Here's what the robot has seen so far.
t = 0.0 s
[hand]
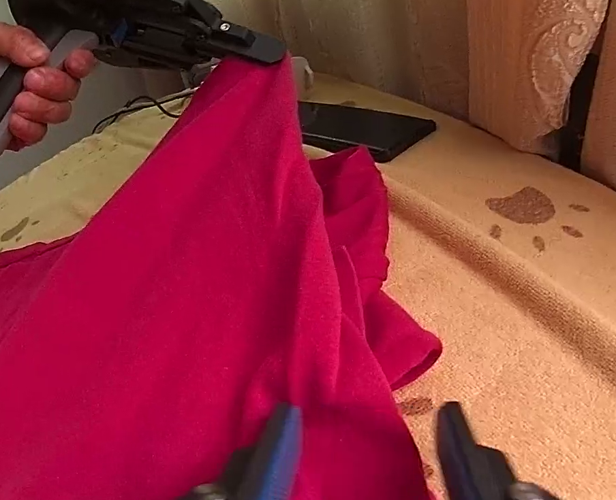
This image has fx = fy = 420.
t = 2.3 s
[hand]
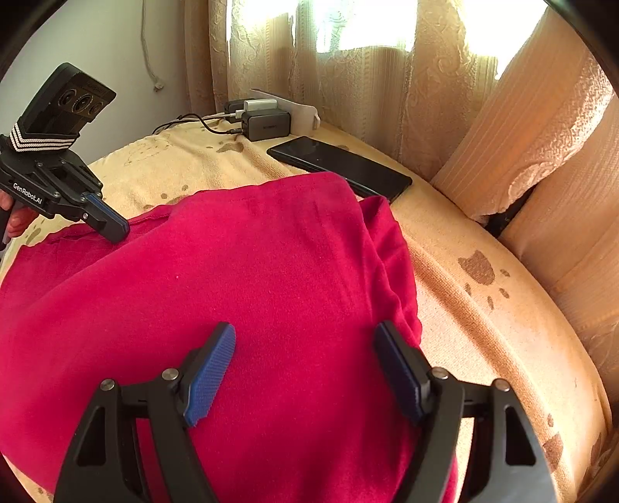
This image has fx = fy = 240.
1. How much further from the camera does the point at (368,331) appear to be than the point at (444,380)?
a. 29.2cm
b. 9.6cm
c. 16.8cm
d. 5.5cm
d
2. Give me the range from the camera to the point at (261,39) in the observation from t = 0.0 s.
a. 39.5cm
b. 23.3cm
b
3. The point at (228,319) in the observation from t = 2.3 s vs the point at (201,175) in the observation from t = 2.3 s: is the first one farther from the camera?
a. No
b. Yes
a
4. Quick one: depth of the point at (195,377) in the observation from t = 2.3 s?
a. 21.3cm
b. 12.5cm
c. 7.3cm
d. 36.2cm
c
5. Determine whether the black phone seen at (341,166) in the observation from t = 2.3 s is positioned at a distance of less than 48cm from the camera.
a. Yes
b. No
a
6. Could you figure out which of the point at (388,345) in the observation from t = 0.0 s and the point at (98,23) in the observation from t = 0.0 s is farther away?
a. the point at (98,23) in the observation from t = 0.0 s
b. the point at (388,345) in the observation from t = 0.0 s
a
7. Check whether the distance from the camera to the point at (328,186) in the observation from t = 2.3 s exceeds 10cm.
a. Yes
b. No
a
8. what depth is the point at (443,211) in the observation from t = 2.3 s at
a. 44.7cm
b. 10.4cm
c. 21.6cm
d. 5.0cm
c
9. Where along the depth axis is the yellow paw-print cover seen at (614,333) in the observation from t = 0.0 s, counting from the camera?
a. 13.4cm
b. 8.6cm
a
